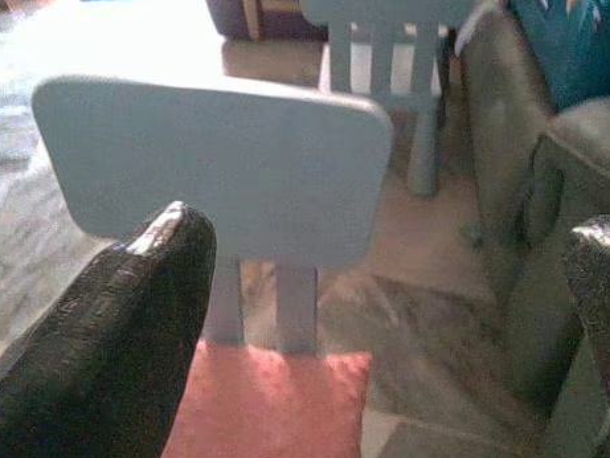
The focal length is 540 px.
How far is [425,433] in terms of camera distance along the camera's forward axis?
0.941 meters

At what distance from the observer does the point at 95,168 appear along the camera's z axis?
59.1 cm

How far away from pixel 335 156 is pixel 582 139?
0.315 m

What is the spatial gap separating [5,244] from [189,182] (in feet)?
3.217

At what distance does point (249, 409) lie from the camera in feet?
1.882

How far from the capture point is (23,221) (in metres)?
1.406

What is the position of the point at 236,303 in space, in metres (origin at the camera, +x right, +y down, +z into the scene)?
(-0.082, 0.089, 0.660)

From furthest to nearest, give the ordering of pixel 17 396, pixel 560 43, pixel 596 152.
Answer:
pixel 560 43, pixel 596 152, pixel 17 396

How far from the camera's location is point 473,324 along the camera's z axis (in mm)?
1099

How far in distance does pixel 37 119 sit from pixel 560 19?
75.9 centimetres

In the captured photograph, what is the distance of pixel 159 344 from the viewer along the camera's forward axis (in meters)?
0.077

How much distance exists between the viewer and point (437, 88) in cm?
123.6

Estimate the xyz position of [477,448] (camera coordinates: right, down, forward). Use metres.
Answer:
(0.295, 0.374, 0.915)

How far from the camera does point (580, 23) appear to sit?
2.384 feet

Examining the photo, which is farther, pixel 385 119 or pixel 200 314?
pixel 385 119

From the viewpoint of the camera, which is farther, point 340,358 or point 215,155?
point 340,358

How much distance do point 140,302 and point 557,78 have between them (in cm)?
87.4

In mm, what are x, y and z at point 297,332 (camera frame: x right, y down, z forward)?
(-9, 123, 652)

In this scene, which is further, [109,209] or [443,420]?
[443,420]

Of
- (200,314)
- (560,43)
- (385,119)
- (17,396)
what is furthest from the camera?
(560,43)

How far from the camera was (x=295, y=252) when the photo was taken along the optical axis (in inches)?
23.30

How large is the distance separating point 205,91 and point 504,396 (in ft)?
2.570

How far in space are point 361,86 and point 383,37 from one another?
0.444 ft
